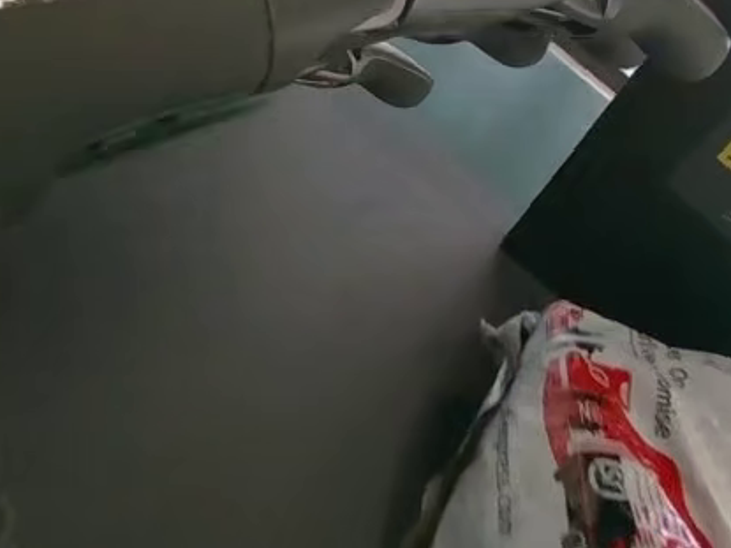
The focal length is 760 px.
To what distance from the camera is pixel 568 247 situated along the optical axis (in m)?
0.404

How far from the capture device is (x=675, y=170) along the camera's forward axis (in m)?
0.353

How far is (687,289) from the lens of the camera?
37.1 cm

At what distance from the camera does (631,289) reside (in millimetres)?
390

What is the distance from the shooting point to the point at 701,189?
348 mm

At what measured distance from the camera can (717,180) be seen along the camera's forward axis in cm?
34.2
